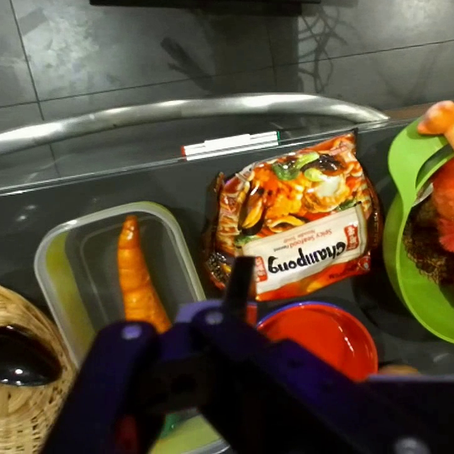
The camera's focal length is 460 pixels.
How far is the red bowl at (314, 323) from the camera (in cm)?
44.8
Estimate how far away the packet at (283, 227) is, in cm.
42.7
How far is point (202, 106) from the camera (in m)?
0.49
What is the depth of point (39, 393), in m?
0.43
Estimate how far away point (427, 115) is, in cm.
35.1
